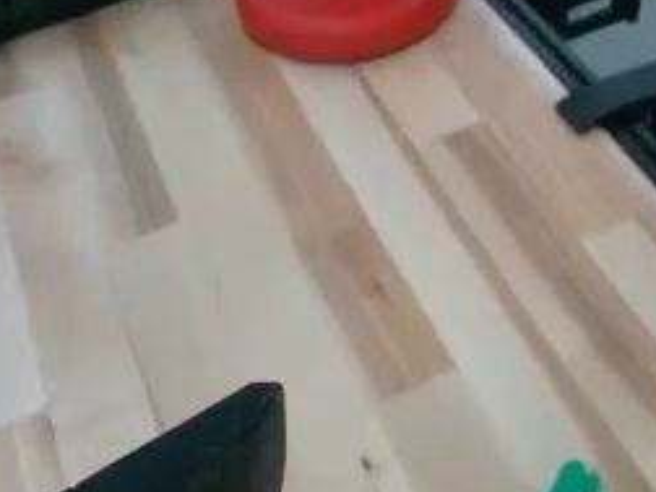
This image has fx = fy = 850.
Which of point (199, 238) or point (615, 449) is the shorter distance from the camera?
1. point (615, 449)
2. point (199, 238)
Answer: 1. point (615, 449)
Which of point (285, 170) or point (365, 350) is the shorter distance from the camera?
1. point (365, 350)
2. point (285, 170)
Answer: 1. point (365, 350)
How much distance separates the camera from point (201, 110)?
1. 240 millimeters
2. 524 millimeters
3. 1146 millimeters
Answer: 2. 524 millimeters
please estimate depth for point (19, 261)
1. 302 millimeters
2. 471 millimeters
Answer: 2. 471 millimeters
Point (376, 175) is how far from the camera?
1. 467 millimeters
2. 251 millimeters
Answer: 1. 467 millimeters
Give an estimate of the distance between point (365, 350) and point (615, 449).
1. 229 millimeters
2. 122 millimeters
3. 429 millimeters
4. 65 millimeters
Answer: 2. 122 millimeters
